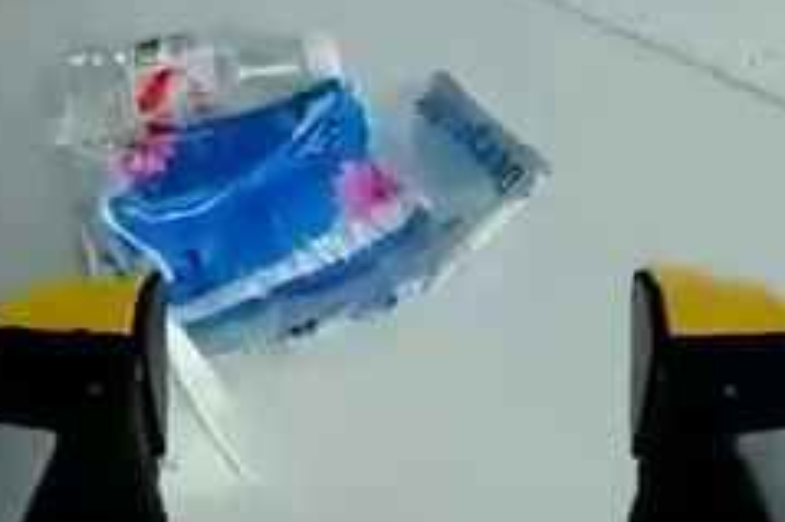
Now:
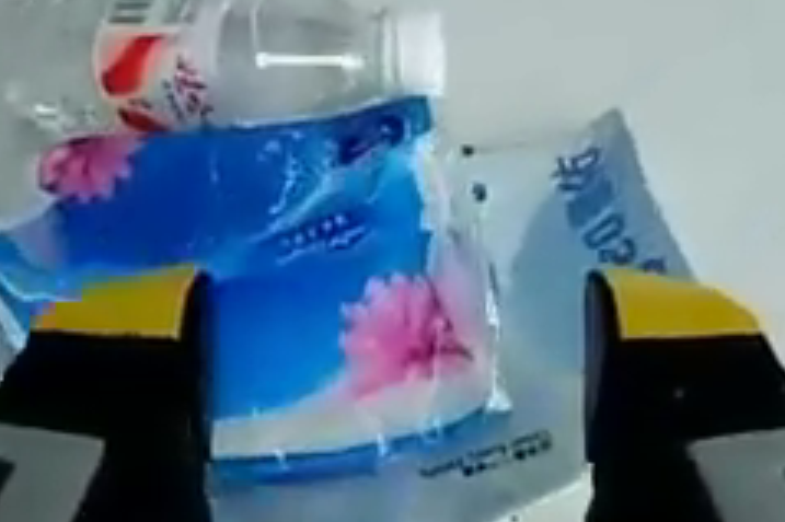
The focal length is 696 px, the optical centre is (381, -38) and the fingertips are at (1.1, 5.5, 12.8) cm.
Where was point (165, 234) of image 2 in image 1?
[203, 184]
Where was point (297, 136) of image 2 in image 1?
[270, 114]
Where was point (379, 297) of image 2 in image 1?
[348, 173]
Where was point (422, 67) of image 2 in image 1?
[328, 64]
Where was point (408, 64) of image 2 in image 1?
[321, 64]
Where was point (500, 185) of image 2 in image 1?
[385, 118]
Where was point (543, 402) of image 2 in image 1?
[450, 204]
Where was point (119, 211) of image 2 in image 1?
[170, 178]
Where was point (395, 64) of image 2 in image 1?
[315, 65]
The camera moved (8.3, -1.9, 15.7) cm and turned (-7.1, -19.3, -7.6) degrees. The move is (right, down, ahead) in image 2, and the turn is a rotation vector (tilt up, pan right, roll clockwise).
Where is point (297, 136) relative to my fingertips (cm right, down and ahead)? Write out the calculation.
Same point in image 1: (270, 114)
Lens distortion: small
Without the rotation = (270, 114) rotated by (7.1, 19.3, 7.6) degrees = (493, 25)
Shift in x = 493 - 297 = 196 px
Pixels from centre = 493 - 381 = 112 px
Depth = (focal length * move right - pixels from centre * move ahead) / shift = (696 * 8.3 - 112 * 15.7) / 196 = (5776.8 - 1758.4) / 196 = 4018.4 / 196 = 20.5 cm
Right of the camera ≈ -2.5 cm
Down from the camera ≈ 5.3 cm
From the fingertips = (right, down, depth) - fingertips = (-2.5, 5.3, 20.5) - (1.1, 5.5, 12.8) = (-3.6, -0.2, 7.7) cm
Would the fingertips close on that exact spot? no
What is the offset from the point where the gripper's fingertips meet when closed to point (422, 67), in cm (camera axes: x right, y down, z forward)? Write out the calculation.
Same point in image 1: (328, 64)
Lens distortion: small
Without the rotation = (328, 64) rotated by (7.1, 19.3, 7.6) degrees = (558, -14)
Shift in x = 558 - 422 = 136 px
Pixels from centre = 558 - 381 = 177 px
Depth = (focal length * move right - pixels from centre * move ahead) / shift = (696 * 8.3 - 177 * 15.7) / 136 = (5776.8 - 2778.9) / 136 = 2997.9 / 136 = 22.0 cm
Right of the camera = (x - centre x) * depth / focal length = (422 - 381) * 22.0 / 696 = 1.3 cm
Down from the camera = (y - centre y) * depth / focal length = (67 - (-38)) * 22.0 / 696 = 3.3 cm
From the fingertips = (right, down, depth) - fingertips = (1.3, 3.3, 22.0) - (1.1, 5.5, 12.8) = (0.2, -2.2, 9.2) cm
Would the fingertips close on that exact spot? no
